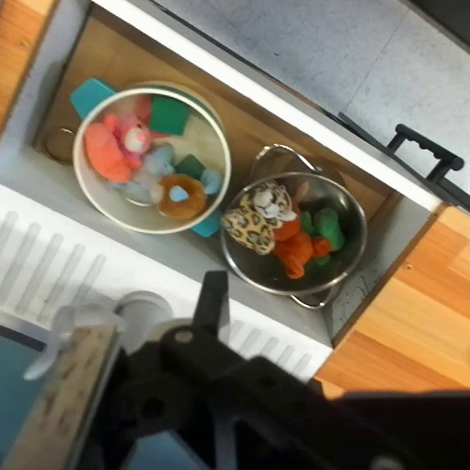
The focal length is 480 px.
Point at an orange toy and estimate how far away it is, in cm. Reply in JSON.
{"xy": [295, 252], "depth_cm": 43.8}
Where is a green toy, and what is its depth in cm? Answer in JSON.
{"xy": [329, 225], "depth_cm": 45.7}
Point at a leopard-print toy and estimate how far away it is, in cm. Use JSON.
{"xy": [243, 225], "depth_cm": 40.8}
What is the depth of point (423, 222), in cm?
40.6
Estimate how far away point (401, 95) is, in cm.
93.3
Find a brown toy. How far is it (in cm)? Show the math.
Position in the image: (181, 203)
Edge pixels: (161, 196), (207, 200)
Size in the image = sqrt((207 - 161)^2 + (200 - 196)^2) = 46 px
True size: about 3.8 cm
Distance from the camera = focal length * true size / size in the image = 480 * 3.8 / 46 = 39.7 cm
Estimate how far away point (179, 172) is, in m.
0.431
